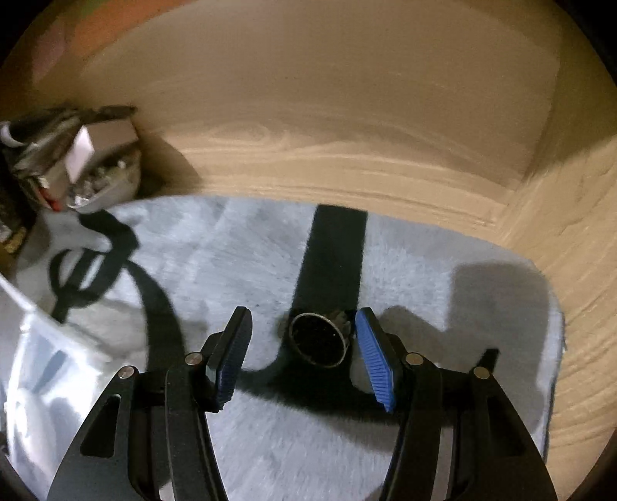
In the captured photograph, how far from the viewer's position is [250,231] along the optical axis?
178mm

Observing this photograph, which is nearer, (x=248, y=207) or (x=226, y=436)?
(x=226, y=436)

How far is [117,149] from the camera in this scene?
0.18m

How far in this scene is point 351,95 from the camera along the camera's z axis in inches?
6.20

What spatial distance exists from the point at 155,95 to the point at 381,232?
0.846 feet

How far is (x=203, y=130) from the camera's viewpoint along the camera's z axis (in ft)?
0.66

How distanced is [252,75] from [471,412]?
0.805 feet

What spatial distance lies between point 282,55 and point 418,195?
0.18m

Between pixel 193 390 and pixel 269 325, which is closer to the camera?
pixel 193 390

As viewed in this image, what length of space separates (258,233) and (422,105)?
171mm

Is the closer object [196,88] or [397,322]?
[397,322]

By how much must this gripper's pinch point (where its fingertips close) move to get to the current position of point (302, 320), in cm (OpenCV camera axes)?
(0.0, 0.0, 0.2)

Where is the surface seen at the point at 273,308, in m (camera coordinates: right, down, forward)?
(-0.017, 0.032, 0.143)

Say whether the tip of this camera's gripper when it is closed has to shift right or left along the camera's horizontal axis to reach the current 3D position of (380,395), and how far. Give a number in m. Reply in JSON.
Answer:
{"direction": "right", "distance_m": 0.027}

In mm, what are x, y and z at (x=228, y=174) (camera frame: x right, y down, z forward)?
(-79, -89, 241)

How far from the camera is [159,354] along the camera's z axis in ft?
0.40

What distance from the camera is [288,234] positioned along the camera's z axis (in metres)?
0.17

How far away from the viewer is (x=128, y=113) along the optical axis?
18.3cm

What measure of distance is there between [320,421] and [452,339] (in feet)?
0.31

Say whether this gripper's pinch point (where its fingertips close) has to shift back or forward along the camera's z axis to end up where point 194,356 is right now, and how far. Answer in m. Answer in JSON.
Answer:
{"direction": "back", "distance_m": 0.054}

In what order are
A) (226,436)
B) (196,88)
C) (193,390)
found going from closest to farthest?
1. (193,390)
2. (226,436)
3. (196,88)

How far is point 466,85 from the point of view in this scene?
0.12m

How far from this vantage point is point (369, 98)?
0.512 feet

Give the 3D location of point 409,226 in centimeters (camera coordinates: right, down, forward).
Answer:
(8.2, -2.2, 16.7)

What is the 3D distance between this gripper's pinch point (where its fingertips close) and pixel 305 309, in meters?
0.01

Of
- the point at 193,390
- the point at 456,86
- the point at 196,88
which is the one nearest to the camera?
the point at 193,390

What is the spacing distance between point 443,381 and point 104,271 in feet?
0.81
